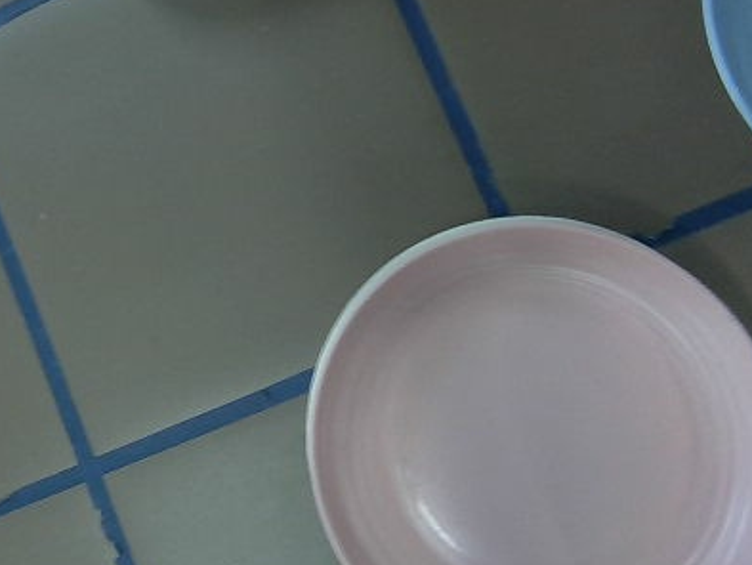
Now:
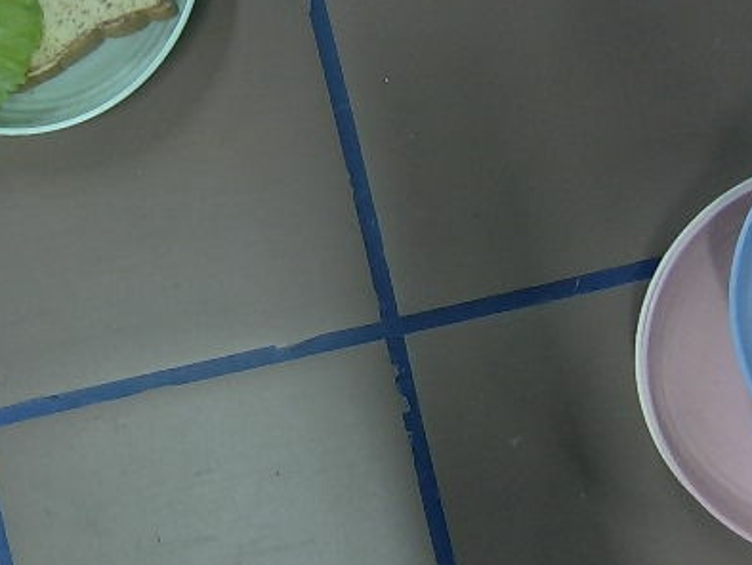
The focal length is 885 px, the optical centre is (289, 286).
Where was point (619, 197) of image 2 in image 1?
[291, 297]
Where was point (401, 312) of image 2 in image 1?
[95, 451]
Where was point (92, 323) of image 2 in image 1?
out of view
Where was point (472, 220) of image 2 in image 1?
[149, 345]
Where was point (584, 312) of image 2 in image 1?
[278, 424]
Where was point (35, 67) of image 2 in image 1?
out of view
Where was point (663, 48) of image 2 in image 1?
[309, 134]
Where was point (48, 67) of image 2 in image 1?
out of view
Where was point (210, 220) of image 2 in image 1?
out of view
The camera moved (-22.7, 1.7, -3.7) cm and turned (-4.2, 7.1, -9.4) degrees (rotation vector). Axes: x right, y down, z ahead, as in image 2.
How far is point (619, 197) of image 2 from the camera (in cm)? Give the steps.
Match in image 1: (291, 297)
Lens distortion: small
Corrected for the turn = (291, 297) rotated by (4.2, -7.1, 9.4) degrees = (185, 223)
Parallax in x = 185 − 619 = -434 px
Pixels from centre = 185 − 289 = -104 px
Depth = (focal length × move right − pixels from centre × move ahead) / parallax = (885 × (-22.7) − (-104) × (-3.7)) / (-434) = (-20089.5 − 384.8) / (-434) = -20474.3 / (-434) = 47.2 cm
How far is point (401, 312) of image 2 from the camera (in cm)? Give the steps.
Match in image 1: (95, 451)
Lens distortion: small
Corrected for the turn = (95, 451) rotated by (4.2, -7.1, 9.4) degrees = (-41, 346)
Parallax in x = -41 − 401 = -442 px
Pixels from centre = -41 − 289 = -330 px
Depth = (focal length × move right − pixels from centre × move ahead) / parallax = (885 × (-22.7) − (-330) × (-3.7)) / (-442) = (-20089.5 − 1221) / (-442) = -21310.5 / (-442) = 48.2 cm
